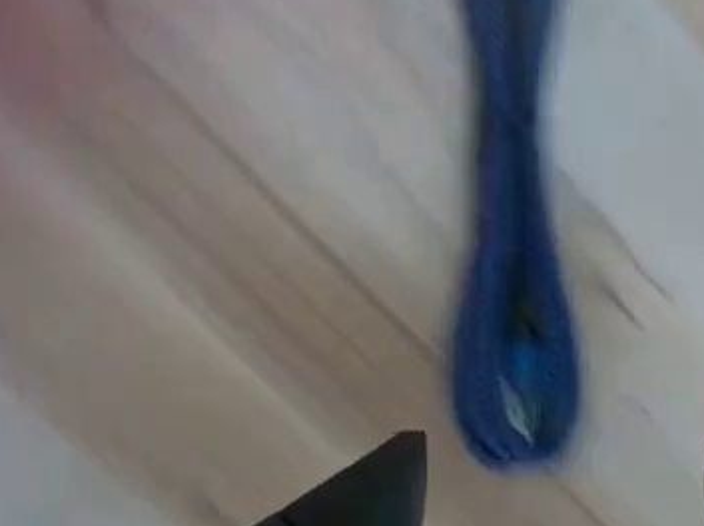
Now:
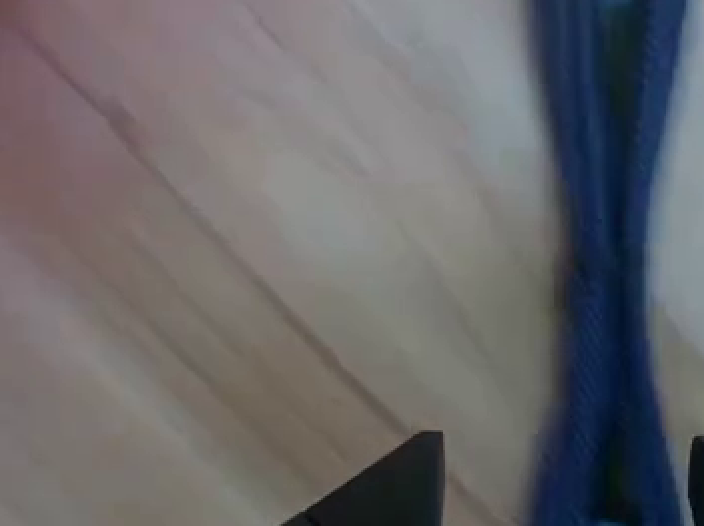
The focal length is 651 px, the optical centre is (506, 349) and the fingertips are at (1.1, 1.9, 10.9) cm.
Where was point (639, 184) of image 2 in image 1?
[533, 49]
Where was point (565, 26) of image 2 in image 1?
out of view
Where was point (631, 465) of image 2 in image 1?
[533, 293]
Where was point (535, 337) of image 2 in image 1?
[453, 189]
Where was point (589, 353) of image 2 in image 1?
[494, 196]
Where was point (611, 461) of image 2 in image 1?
[516, 290]
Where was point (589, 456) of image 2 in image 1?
[497, 285]
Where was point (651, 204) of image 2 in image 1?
[545, 66]
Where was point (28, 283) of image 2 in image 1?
[26, 155]
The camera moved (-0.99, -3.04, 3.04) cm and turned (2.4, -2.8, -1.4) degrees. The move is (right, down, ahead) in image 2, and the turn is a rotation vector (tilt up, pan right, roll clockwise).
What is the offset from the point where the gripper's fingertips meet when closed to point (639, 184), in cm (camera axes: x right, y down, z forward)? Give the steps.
Match in image 1: (533, 49)
Lens distortion: small
With the camera's turn undone = (533, 49) rotated by (-2.4, 2.8, 1.4) degrees = (571, 82)
Disparity in y = 82 - 184 = -102 px
Pixels from centre = 82 - 349 = -267 px
Depth = (focal length · move down - pixels from centre · move ahead) / disparity = (651 · (-3.04) - (-267) · 3.04) / (-102) = (-1979.04 - (-811.68)) / (-102) = -1167.36 / (-102) = 11.4 cm
Right of the camera = (x - centre x) · depth / focal length = (639 - 506) · 11.4 / 651 = 2.3 cm
Down from the camera = (y - centre y) · depth / focal length = (184 - 349) · 11.4 / 651 = -2.9 cm
From the fingertips = (right, down, depth) - fingertips = (2.3, -2.9, 11.4) - (1.1, 1.9, 10.9) = (1.2, -4.8, 0.5) cm
If I closed now, would that point be between the fingertips? no
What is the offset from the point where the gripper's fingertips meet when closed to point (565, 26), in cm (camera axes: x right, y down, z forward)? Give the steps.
Match in image 1: out of view, so can't triangulate
Depth by eye ≈ 11.6 cm
Right of the camera = (x - centre x) · depth / focal length = (565 - 506) · 11.6 / 651 = 1.1 cm
Down from the camera = (y - centre y) · depth / focal length = (26 - 349) · 11.6 / 651 = -5.8 cm
From the fingertips = (right, down, depth) - fingertips = (1.1, -5.8, 11.6) - (1.1, 1.9, 10.9) = (0.0, -7.7, 0.7) cm
If I closed now, would that point be between the fingertips? no
